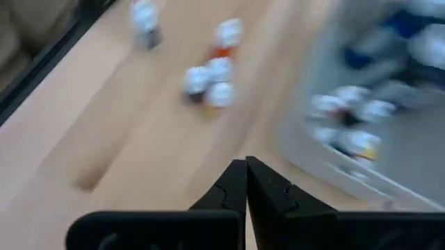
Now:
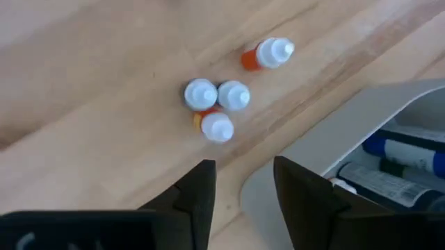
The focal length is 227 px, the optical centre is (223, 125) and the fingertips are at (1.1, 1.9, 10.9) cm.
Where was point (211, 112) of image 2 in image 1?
[209, 88]
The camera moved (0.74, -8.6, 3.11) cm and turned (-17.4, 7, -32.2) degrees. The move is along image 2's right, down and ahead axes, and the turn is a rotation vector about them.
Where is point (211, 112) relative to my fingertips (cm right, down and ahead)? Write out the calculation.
Match in image 1: (209, 88)
Lens distortion: small
With the camera's turn undone = (209, 88) rotated by (17.4, -7, 32.2) degrees = (224, 4)
Parallax in y = 4 − 112 = -108 px
Pixels from centre = 4 − 125 = -121 px
Depth = (focal length × move down − pixels from centre × move ahead) ÷ parallax = (227 × (-8.6) − (-121) × 3.11) ÷ (-108) = (-1952.2 − (-376.31)) ÷ (-108) = -1575.89 ÷ (-108) = 14.6 cm
Right of the camera = (x − centre x) × depth ÷ focal length = (211 − 223) × 14.6 ÷ 227 = -0.8 cm
Down from the camera = (y − centre y) × depth ÷ focal length = (112 − 125) × 14.6 ÷ 227 = -0.8 cm
From the fingertips = (right, down, depth) − fingertips = (-0.8, -0.8, 14.6) − (1.1, 1.9, 10.9) = (-1.9, -2.7, 3.7) cm
Between the fingers? no
